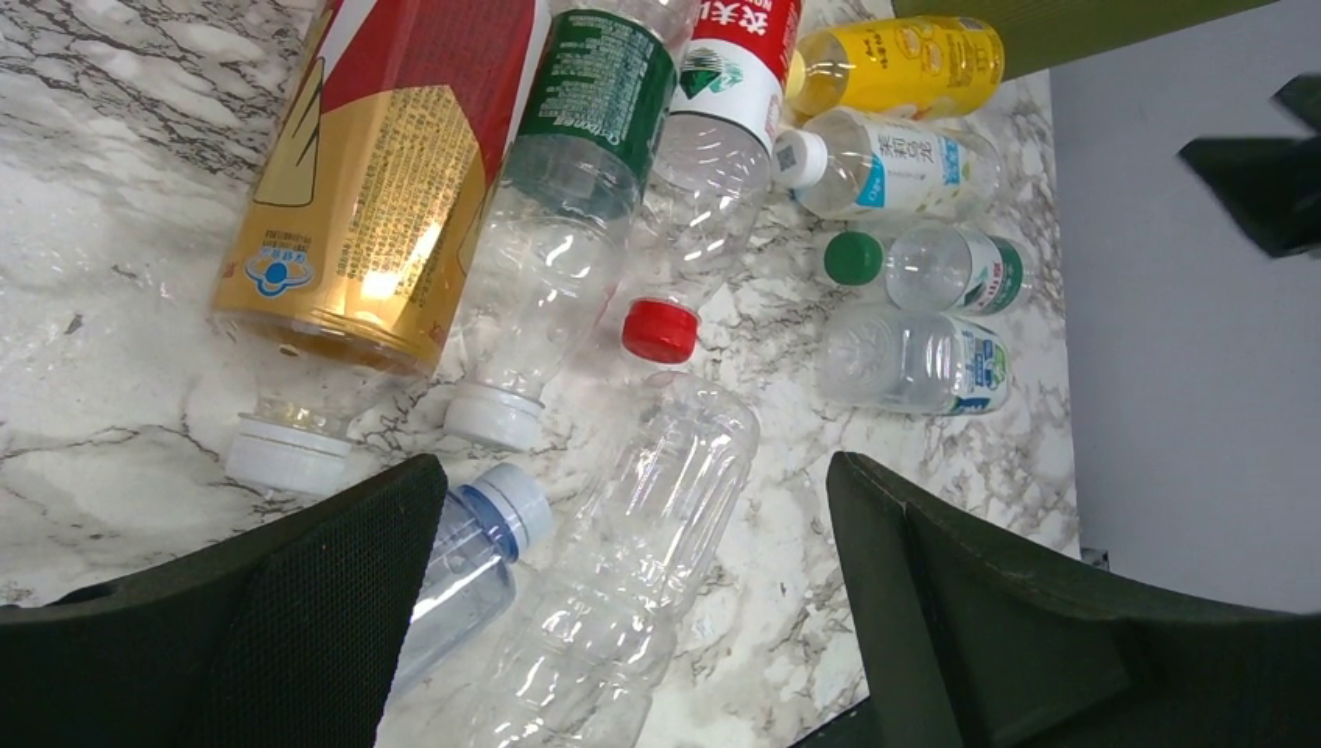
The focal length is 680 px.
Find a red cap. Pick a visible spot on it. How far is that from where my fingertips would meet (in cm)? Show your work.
Where the fingertips would meet: at (633, 467), depth ≈ 14.9 cm
Red cap: at (658, 335), depth ≈ 28.7 cm
Forward = object depth − fingertip depth = 28.7 − 14.9 = 13.8 cm
Right of the fingertips ≈ 0.4 cm
Down from the fingertips ≈ -3.8 cm
Straight-line distance = √(forward² + right² + down²) = √(13.8² + 0.4² + (-3.8)²) = 14.3 cm
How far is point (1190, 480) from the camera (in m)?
0.710
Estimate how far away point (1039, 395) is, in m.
0.682
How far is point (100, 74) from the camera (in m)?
0.198
